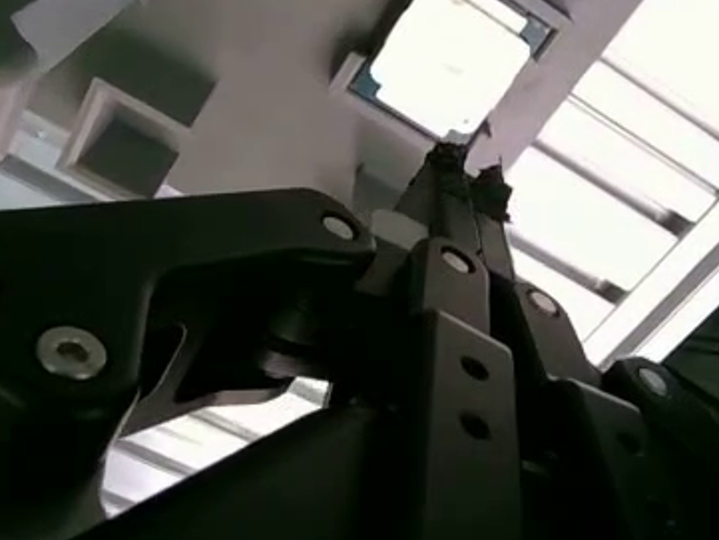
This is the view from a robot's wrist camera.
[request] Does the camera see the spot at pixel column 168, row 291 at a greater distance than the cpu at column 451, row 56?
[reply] No
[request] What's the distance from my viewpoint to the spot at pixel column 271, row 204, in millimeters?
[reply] 113 millimeters
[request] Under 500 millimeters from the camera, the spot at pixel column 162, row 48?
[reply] Yes
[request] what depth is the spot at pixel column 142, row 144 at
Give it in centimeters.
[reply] 29.2 centimeters
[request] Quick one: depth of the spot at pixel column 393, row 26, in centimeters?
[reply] 26.0 centimeters
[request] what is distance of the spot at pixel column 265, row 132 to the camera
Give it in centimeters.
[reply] 29.5 centimeters
